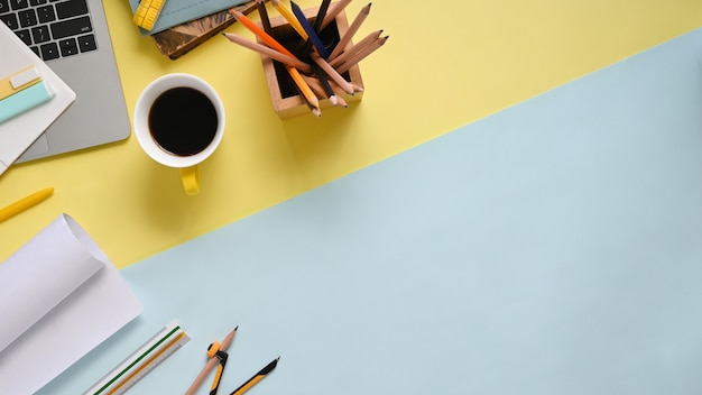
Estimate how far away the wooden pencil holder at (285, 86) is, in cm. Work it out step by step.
Edges: (306, 7), (306, 112)
Actual span across the view: about 10.2 cm
Apparent span = 112 - 7 = 105 px
Focal length: about 530 px
Depth = focal length * actual span / apparent span = 530 * 10.2 / 105 = 51.5 cm
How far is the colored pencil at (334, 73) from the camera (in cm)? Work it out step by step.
Edges: (310, 54), (355, 93)
Actual span across the view: about 5.4 cm
Apparent span = sqrt((355 - 310)^2 + (93 - 54)^2) = 60 px
Depth = focal length * actual span / apparent span = 530 * 5.4 / 60 = 47.7 cm
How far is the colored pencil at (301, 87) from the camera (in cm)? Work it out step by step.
Edges: (288, 66), (318, 108)
Actual span across the view: about 4.7 cm
Apparent span = sqrt((318 - 288)^2 + (108 - 66)^2) = 52 px
Depth = focal length * actual span / apparent span = 530 * 4.7 / 52 = 47.9 cm
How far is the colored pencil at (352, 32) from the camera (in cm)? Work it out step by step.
Edges: (371, 2), (330, 61)
Actual span across the view: about 6.3 cm
Apparent span = sqrt((371 - 330)^2 + (61 - 2)^2) = 72 px
Depth = focal length * actual span / apparent span = 530 * 6.3 / 72 = 46.4 cm
